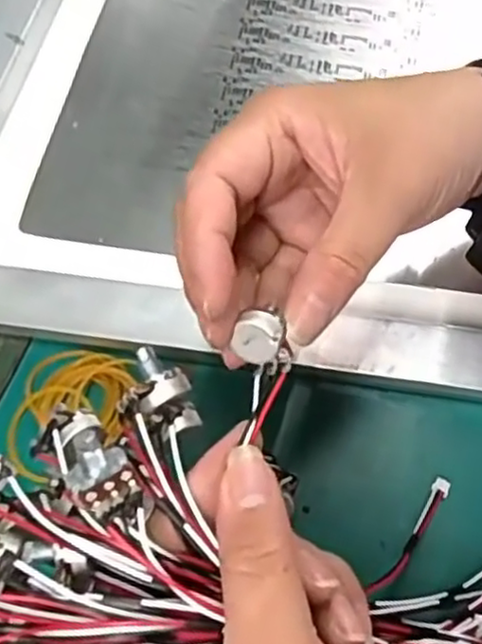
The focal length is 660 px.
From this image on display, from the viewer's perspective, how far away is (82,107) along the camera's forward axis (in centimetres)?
40.2

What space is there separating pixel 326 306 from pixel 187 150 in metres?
0.209

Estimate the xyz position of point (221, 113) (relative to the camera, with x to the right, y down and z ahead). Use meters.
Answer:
(-0.010, -0.126, 0.392)

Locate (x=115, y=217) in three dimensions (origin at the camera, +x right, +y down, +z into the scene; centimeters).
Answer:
(-6.5, -5.9, 37.4)

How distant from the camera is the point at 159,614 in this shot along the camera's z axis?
193mm

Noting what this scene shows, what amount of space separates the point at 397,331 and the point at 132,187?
17.0 cm

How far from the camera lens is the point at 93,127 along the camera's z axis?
1.300 feet

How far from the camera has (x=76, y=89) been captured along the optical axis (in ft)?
1.339

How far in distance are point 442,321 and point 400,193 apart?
14.4cm

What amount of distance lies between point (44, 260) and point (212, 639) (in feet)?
0.766

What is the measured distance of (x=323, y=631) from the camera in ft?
0.643

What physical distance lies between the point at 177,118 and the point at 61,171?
72mm

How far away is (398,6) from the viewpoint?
0.409 meters

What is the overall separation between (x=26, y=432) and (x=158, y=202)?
0.133 meters

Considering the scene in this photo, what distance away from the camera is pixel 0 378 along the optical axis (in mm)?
350

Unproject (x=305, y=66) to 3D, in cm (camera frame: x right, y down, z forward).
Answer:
(4.1, -15.9, 39.7)

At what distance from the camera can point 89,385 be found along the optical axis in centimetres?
33.8

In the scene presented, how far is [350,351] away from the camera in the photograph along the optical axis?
31.0 cm
